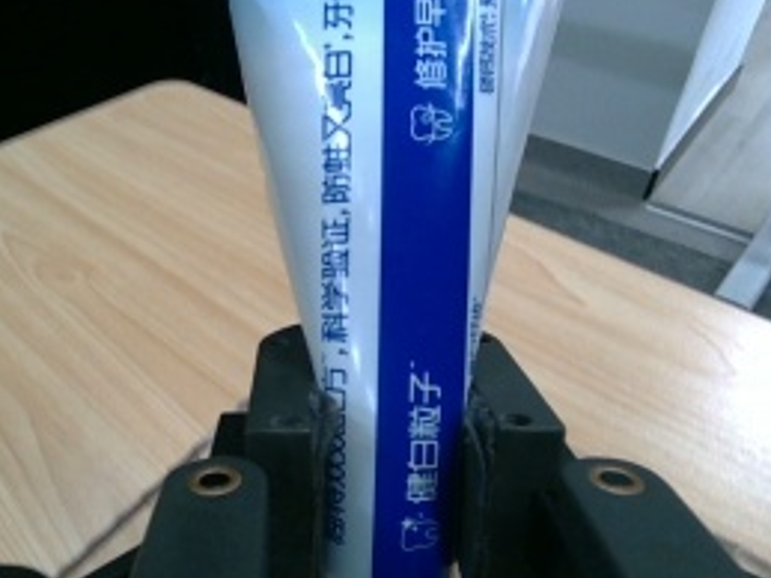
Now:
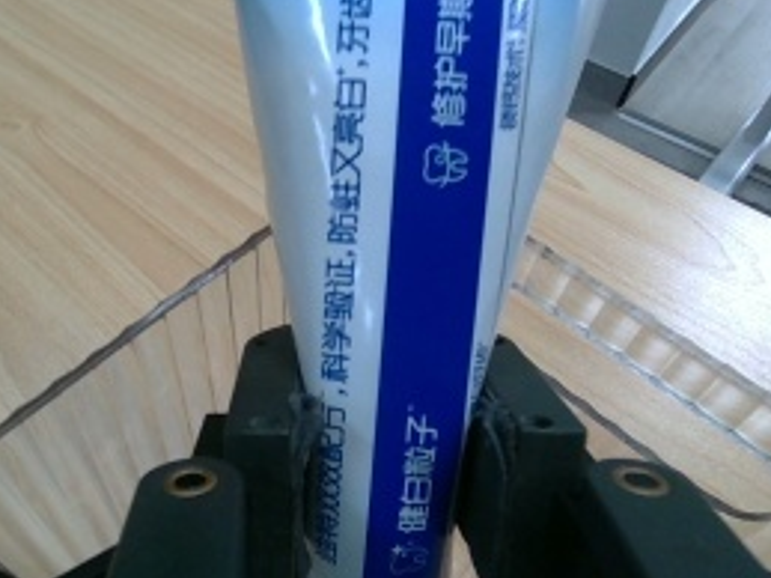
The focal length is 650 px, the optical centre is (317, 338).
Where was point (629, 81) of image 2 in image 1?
[653, 176]
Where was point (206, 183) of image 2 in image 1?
[236, 319]
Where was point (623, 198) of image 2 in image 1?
[622, 310]
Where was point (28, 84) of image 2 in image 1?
[82, 239]
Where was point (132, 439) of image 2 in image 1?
hidden
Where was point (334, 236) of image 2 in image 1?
moved
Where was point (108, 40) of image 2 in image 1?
[151, 195]
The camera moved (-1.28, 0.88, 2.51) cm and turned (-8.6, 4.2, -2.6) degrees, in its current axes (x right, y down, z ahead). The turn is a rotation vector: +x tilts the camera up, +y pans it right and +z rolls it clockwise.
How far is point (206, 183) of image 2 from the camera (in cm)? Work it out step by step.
In image 1: (236, 319)
Lens distortion: small
Without the rotation = (236, 319) rotated by (8.6, -4.2, 2.6) degrees = (188, 214)
Disparity in y = 214 - 183 = 31 px
Pixels from centre = 214 - 338 = -124 px
Depth = (focal length * move down - pixels from centre * move ahead) / disparity = (650 * 0.88 - (-124) * 2.51) / 31 = (572 - (-311.24)) / 31 = 883.24 / 31 = 28.5 cm
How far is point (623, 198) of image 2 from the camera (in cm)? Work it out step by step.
In image 1: (622, 310)
Lens distortion: small
Without the rotation = (622, 310) rotated by (8.6, -4.2, 2.6) degrees = (573, 226)
Disparity in x = 573 - 623 = -50 px
Pixels from centre = 573 - 317 = 256 px
Depth = (focal length * move right - pixels from centre * move ahead) / disparity = (650 * (-1.28) - 256 * 2.51) / (-50) = (-832 - 642.56) / (-50) = -1474.56 / (-50) = 29.5 cm
